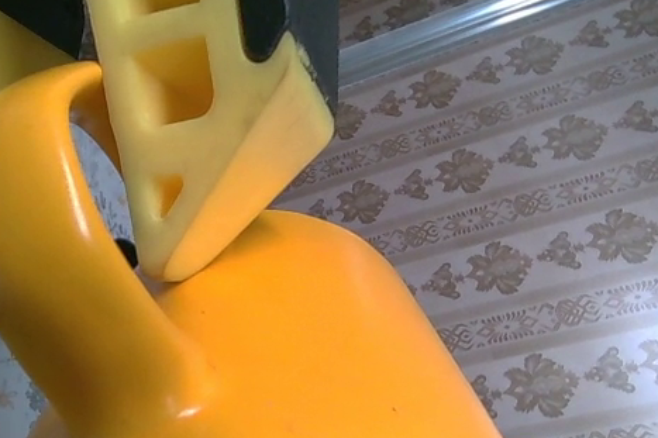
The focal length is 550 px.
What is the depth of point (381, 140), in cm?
77.4
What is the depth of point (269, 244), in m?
0.095
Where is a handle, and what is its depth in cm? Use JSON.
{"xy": [44, 269], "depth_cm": 4.7}
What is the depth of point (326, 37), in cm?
8.4
